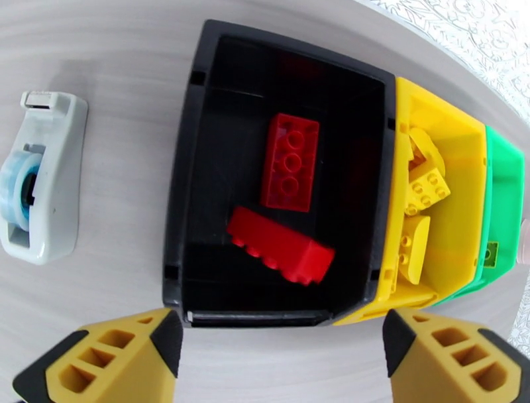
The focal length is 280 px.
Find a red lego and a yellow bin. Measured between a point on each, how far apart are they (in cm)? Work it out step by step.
Red lego: pixel (293, 136), depth ≈ 19.6 cm
Yellow bin: pixel (459, 134), depth ≈ 19.8 cm
Difference across the image ≈ 15.0 cm
Depth difference = 19.8 - 19.6 = 0.2 cm
Straight-line distance = √(difference across the image² + depth difference²) = √(15.0² + 0.2²) = 15.0 cm
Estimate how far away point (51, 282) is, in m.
0.155
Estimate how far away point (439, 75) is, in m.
0.280
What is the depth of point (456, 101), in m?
0.292
